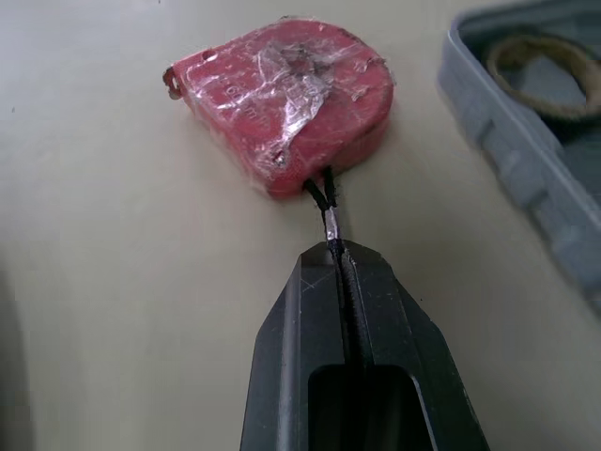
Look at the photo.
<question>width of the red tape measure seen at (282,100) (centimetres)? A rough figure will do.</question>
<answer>Looks like 6 cm.</answer>
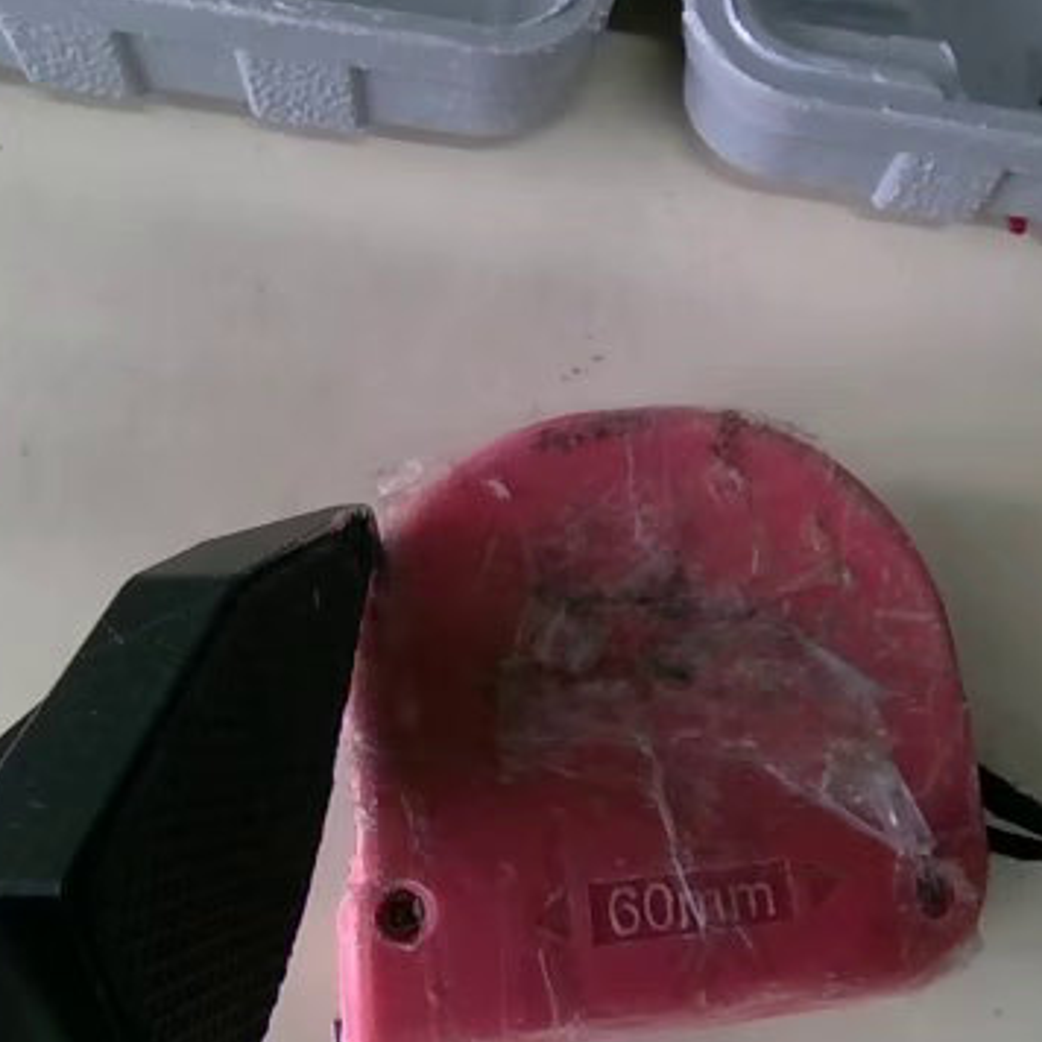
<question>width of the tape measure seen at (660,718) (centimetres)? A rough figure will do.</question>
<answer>Looks like 5 cm.</answer>
